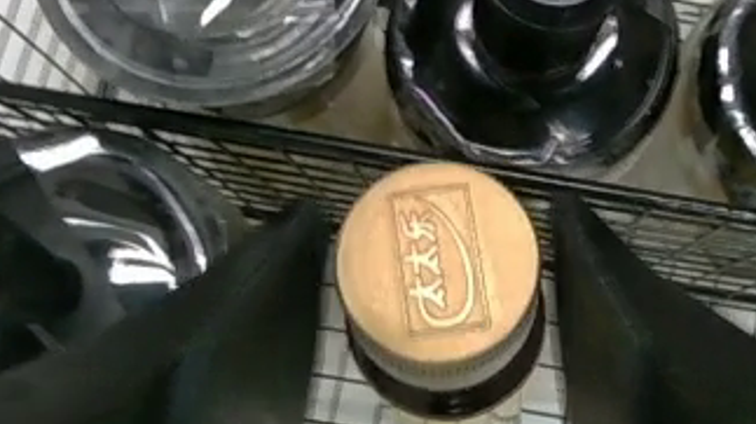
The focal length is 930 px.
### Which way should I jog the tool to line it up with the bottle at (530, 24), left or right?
Right

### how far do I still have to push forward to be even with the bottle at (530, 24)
2.2 cm

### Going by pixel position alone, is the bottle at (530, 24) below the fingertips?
No

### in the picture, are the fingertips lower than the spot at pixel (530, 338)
No

